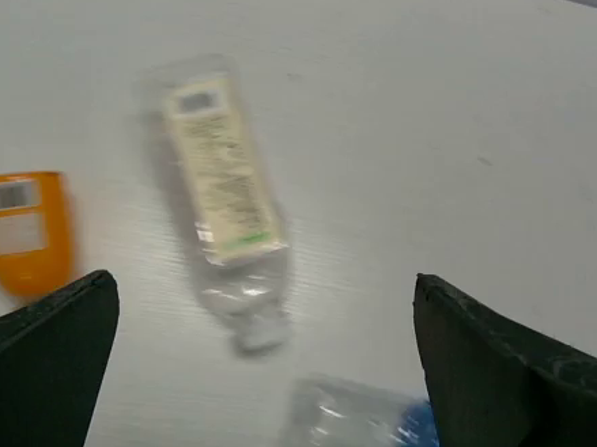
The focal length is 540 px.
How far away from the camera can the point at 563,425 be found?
0.070 meters

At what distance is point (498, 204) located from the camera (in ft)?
1.708

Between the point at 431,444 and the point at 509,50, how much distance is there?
402 millimetres

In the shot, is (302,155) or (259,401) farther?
(302,155)

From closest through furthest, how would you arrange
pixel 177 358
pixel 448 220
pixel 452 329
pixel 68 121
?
pixel 452 329 < pixel 177 358 < pixel 68 121 < pixel 448 220

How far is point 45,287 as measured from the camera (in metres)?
0.383

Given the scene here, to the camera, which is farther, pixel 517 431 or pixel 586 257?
pixel 586 257

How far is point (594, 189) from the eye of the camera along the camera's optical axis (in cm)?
54.6

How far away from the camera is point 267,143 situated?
490 millimetres

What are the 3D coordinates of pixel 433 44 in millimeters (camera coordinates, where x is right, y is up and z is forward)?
(138, 184, 551)

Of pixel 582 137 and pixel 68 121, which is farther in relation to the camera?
pixel 582 137

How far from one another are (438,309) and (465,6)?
0.531 metres

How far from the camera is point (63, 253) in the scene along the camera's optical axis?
1.265 feet

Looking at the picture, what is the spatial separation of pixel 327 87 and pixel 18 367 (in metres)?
0.456

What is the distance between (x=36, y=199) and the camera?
372mm

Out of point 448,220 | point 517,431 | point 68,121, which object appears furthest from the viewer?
point 448,220

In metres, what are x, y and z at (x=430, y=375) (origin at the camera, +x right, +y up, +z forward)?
(0.033, -0.038, 0.133)

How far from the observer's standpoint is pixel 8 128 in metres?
0.447

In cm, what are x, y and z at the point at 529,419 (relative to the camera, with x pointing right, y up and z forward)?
(3.4, -2.9, 7.9)

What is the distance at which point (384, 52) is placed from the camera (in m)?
0.537

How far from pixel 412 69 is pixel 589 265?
25.8 cm

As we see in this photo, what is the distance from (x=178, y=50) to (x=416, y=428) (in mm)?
399

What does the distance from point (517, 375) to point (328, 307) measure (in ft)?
1.263
